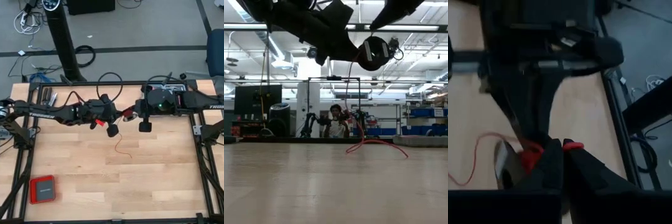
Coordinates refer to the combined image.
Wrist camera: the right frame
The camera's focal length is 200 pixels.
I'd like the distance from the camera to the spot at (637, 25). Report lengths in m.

About 2.669 meters

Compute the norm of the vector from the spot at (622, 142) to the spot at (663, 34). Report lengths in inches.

About 114.2 inches

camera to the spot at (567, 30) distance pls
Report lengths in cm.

About 15.5 centimeters

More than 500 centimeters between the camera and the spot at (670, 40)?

No

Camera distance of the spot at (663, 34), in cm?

About 285.2 centimeters

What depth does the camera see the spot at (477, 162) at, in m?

About 0.337 meters

